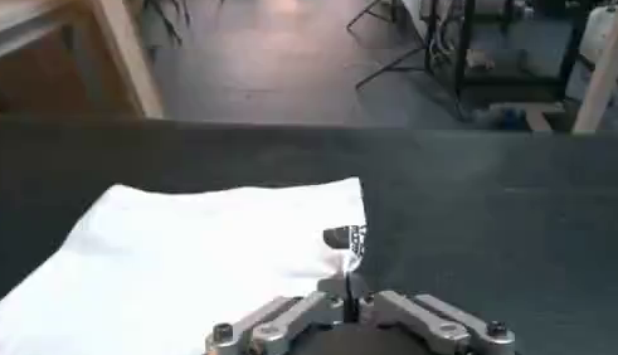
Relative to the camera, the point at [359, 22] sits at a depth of 331.6 centimetres.
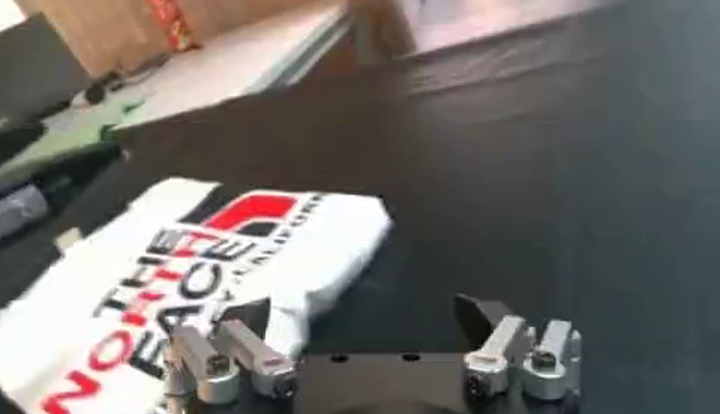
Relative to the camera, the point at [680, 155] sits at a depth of 28.8 centimetres.
